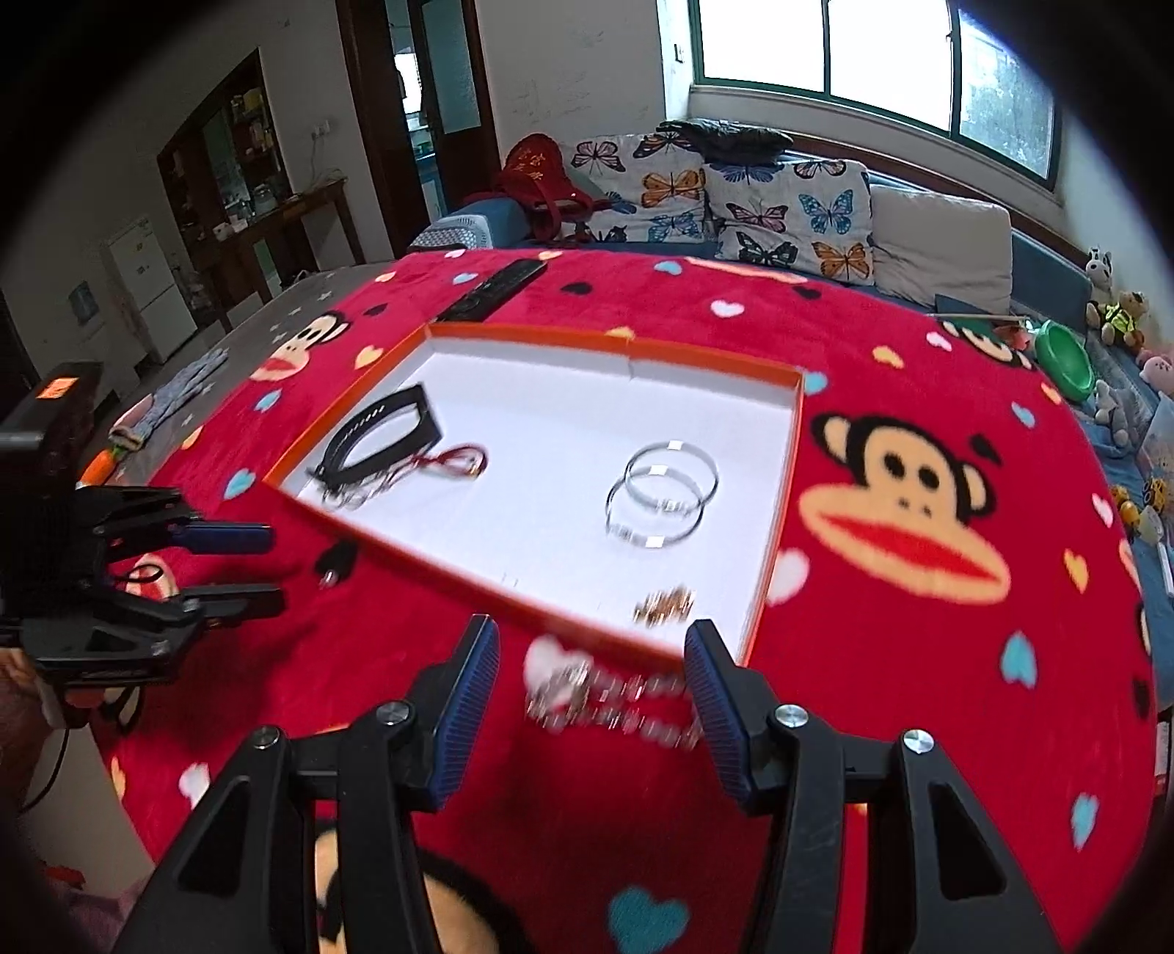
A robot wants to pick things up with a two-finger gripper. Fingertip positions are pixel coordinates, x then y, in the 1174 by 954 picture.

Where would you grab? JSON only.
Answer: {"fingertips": [[405, 418], [439, 395]]}

